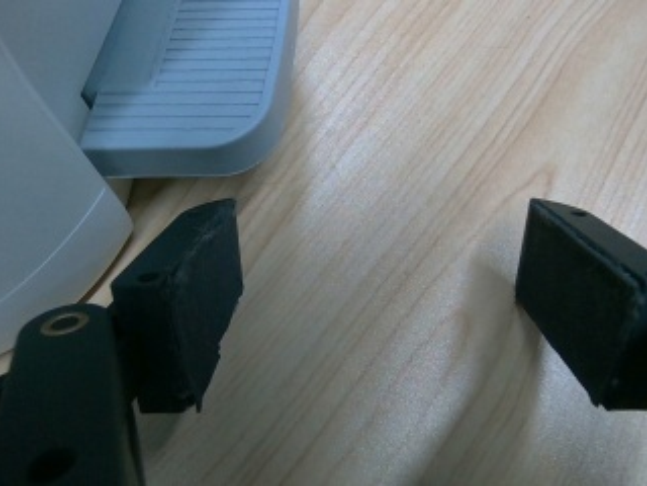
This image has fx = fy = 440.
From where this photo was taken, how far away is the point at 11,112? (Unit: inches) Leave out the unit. 2.7
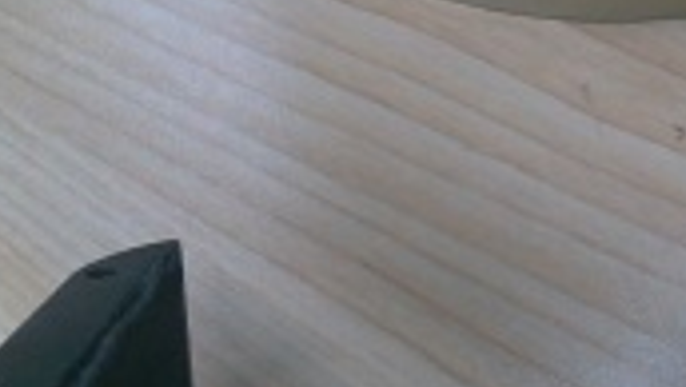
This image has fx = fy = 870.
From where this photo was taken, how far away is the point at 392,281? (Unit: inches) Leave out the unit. 4.5
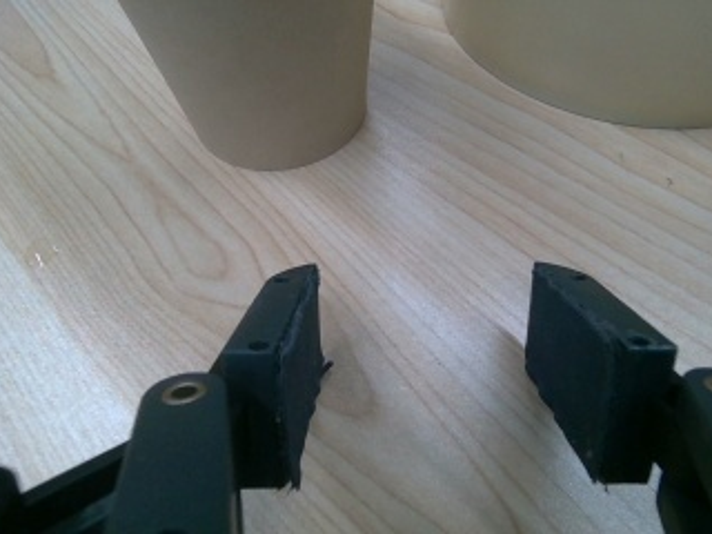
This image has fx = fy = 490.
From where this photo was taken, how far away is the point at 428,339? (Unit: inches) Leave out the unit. 4.4
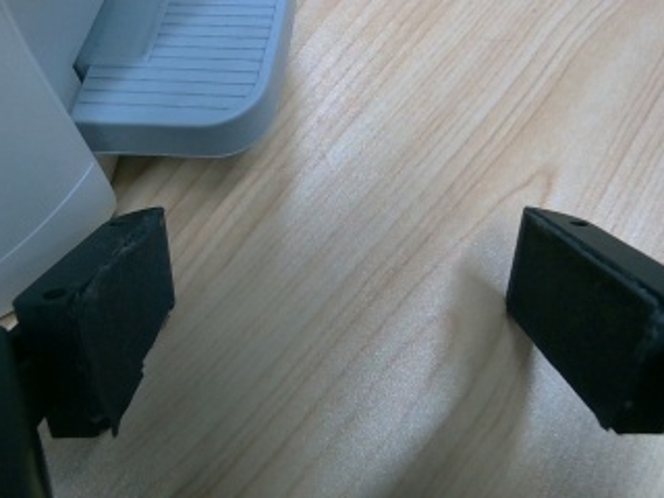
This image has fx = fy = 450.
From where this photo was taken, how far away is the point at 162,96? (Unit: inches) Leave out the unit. 3.4
